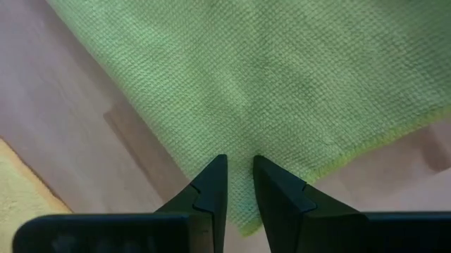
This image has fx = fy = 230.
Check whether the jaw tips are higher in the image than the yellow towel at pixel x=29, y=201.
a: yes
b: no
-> a
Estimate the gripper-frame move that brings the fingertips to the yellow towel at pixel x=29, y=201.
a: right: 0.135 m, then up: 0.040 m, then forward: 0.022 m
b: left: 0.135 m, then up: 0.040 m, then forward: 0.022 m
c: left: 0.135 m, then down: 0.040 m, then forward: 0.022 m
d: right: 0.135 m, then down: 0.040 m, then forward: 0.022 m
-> c
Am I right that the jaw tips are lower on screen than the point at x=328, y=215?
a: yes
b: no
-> b
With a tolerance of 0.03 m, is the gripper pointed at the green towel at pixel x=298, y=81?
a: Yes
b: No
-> b
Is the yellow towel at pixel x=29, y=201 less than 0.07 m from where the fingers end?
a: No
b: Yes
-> a
